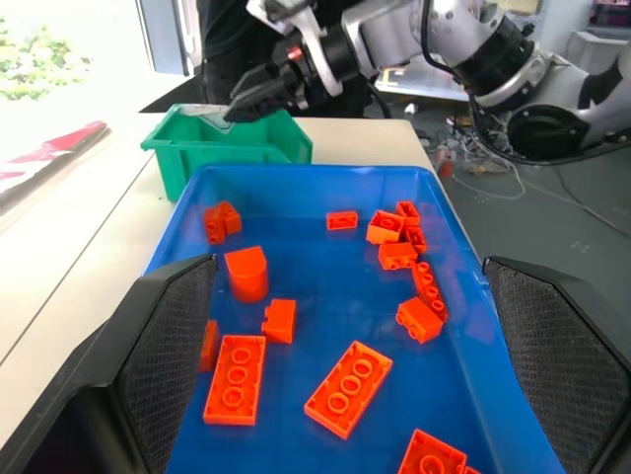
Seen from the camera, which is farther off, the spot at pixel (611, 77) or the green bin @ (227, 159)? -> the green bin @ (227, 159)
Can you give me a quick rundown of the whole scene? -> A blue bin holding scattered orange-red toy bricks sits in front of the gripper, with a green bin just behind it on a light tabletop. A silver and black robot arm reaches in from the upper right. There's a grey floor with loose cables off to the right and a bright window with foliage at the upper left.
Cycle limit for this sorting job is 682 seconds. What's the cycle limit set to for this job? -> The cycle limit is 682 seconds.
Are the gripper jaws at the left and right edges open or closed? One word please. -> Open
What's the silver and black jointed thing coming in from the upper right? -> It's a robot arm.
